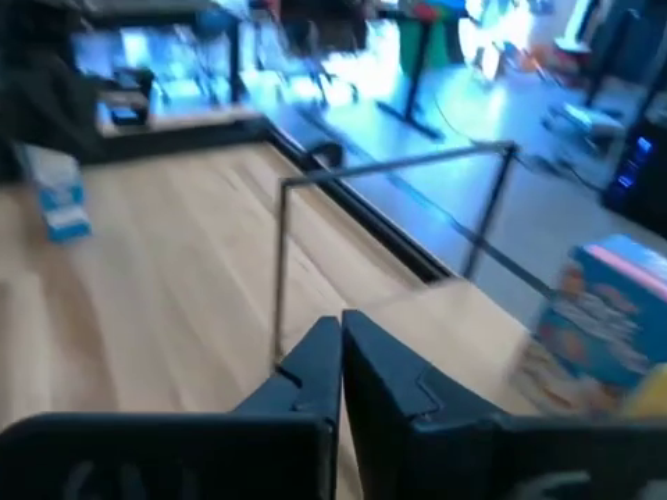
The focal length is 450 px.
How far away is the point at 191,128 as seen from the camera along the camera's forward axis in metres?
0.73

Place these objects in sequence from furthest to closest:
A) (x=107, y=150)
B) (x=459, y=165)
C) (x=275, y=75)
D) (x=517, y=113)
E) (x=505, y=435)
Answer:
1. (x=517, y=113)
2. (x=275, y=75)
3. (x=459, y=165)
4. (x=107, y=150)
5. (x=505, y=435)

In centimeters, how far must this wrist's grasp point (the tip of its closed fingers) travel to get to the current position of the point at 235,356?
29.8

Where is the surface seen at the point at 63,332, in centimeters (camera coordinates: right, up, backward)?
(-23.8, -7.3, -37.9)

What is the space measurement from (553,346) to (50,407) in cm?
35.8

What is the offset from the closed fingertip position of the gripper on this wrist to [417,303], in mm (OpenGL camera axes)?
(71, -28, -295)

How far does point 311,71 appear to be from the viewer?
3.60m

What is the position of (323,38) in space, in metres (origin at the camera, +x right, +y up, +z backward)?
(-0.080, 1.539, -3.274)

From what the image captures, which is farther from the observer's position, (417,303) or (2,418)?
(417,303)

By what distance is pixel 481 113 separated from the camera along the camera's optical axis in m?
3.79

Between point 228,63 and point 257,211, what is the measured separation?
2.81 metres

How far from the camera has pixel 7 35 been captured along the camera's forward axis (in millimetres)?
331

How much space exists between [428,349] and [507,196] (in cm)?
251.9

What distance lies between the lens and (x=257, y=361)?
1.261 ft

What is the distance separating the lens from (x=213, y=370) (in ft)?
1.21

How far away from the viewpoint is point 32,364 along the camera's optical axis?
0.35 m

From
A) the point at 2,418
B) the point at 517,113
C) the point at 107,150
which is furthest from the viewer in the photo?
the point at 517,113

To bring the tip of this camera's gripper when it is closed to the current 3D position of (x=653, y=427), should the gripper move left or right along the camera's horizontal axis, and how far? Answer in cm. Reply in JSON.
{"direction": "right", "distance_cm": 2.2}

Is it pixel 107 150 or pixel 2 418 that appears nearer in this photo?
pixel 2 418

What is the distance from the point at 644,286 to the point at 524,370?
4.25 inches

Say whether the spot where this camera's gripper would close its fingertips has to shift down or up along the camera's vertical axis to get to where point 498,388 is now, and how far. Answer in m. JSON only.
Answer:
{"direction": "down", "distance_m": 0.083}

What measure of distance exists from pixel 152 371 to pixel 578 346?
0.31m

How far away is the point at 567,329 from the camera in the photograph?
0.950 feet

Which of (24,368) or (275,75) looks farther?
(275,75)

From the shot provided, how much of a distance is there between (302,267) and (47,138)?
271 millimetres

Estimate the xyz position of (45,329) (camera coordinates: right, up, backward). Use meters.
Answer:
(-0.254, -0.071, -0.378)

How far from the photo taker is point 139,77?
393 mm
